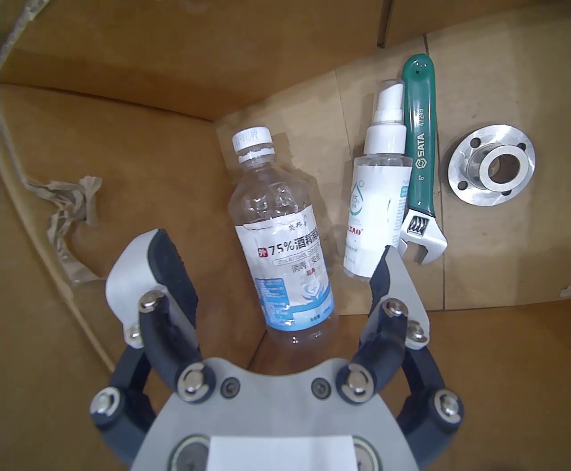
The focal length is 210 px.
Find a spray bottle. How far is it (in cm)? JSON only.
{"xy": [381, 174], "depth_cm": 14.4}
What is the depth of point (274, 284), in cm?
17.0
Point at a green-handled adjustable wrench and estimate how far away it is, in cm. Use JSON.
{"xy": [421, 229], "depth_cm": 16.4}
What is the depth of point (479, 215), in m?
0.159
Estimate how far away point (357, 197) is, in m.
0.161
